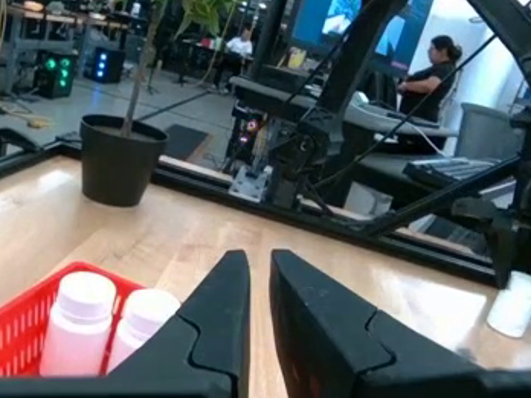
Would the white bottle at (x=78, y=327) sit on the right once the photo is rotated through 180 degrees?
yes
To push the white bottle at (x=78, y=327) toward the gripper, which side of it should your hand go on, right or left, as seen from the camera?
left
